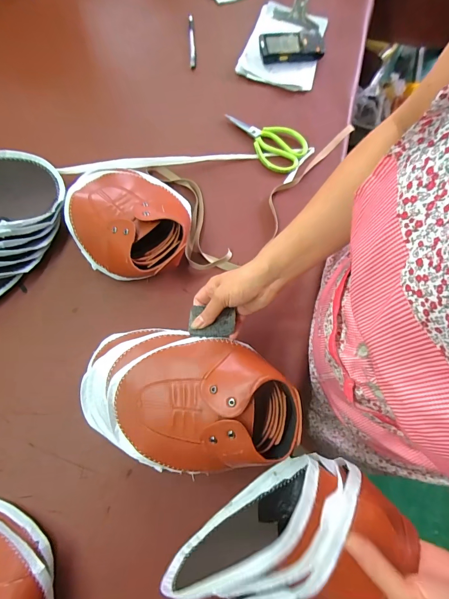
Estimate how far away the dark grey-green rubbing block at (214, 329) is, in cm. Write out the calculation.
Edge pixels: (189, 321), (236, 324)
Physical size ≈ 6.9 cm
Apparent size = sqrt((236 - 189)^2 + (324 - 321)^2) = 47 px
Focal length ≈ 320 px
Distance = focal length * physical size / apparent size = 320 * 6.9 / 47 = 47.0 cm
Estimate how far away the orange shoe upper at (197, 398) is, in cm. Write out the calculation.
Edge pixels: (114, 405), (301, 406)
Physical size ≈ 24.6 cm
Apparent size = sqrt((301 - 114)^2 + (406 - 405)^2) = 187 px
Distance = focal length * physical size / apparent size = 320 * 24.6 / 187 = 42.1 cm
